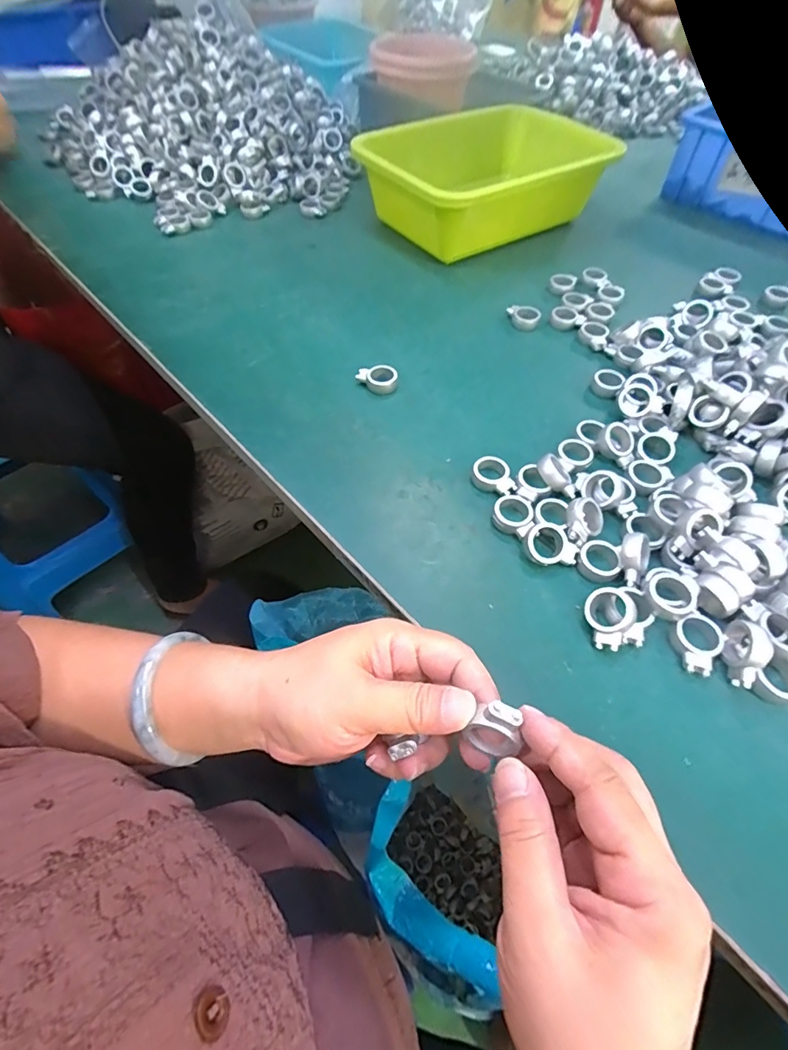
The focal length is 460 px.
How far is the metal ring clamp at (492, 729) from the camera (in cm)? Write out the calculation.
Edge pixels: (462, 732), (521, 732)
True span ≈ 2.5 cm
Apparent span = 521 − 462 = 59 px
Depth = focal length × true span ÷ apparent span = 460 × 2.5 ÷ 59 = 19.5 cm
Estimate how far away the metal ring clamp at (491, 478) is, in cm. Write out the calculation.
Edge pixels: (471, 479), (513, 479)
True span ≈ 3.0 cm
Apparent span = 513 − 471 = 42 px
Depth = focal length × true span ÷ apparent span = 460 × 3.0 ÷ 42 = 32.9 cm
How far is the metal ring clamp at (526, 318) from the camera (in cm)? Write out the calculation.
Edge pixels: (506, 313), (541, 313)
True span ≈ 3.4 cm
Apparent span = 541 − 506 = 35 px
Depth = focal length × true span ÷ apparent span = 460 × 3.4 ÷ 35 = 44.7 cm
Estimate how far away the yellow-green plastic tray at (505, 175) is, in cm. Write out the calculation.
Edge pixels: (373, 205), (626, 150)
True span ≈ 30.6 cm
Apparent span = √((626 − 373)² + (205 − 150)²) = 259 px
Depth = focal length × true span ÷ apparent span = 460 × 30.6 ÷ 259 = 54.3 cm
